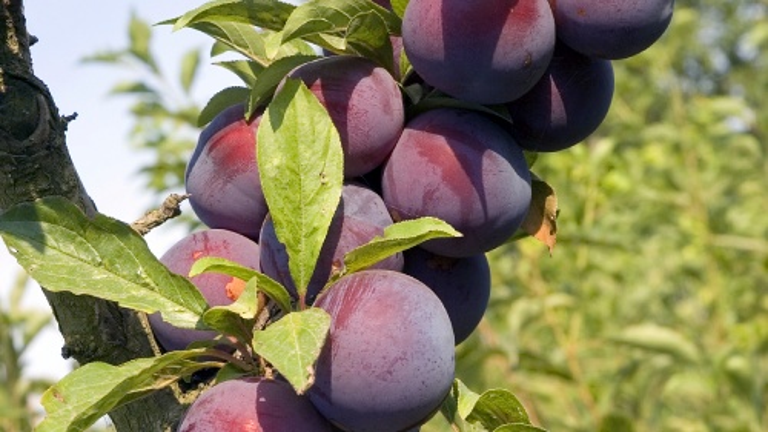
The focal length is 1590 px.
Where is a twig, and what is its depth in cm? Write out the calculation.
Pixel: (160, 214)
Edges: (135, 231), (188, 196)
Span in the image = sqrt((188 - 135)**2 + (231 - 196)**2) = 64 px
Real span ~ 2.2 cm
Distance = focal length * real span / span in the image = 1590 * 2.2 / 64 = 54.7 cm
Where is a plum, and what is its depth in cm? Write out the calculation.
Pixel: (252, 409)
Edges: (189, 408), (329, 423)
Span in the image = sqrt((329 - 189)**2 + (423 - 408)**2) = 141 px
Real span ~ 4.4 cm
Distance = focal length * real span / span in the image = 1590 * 4.4 / 141 = 49.6 cm
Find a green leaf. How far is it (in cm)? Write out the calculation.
Pixel: (300, 174)
Edges: (294, 80), (301, 300)
Span in the image = sqrt((301 - 294)**2 + (300 - 80)**2) = 220 px
Real span ~ 7.2 cm
Distance = focal length * real span / span in the image = 1590 * 7.2 / 220 = 52.0 cm
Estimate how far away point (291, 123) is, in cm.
52.2
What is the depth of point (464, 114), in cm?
56.0
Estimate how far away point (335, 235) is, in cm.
53.4
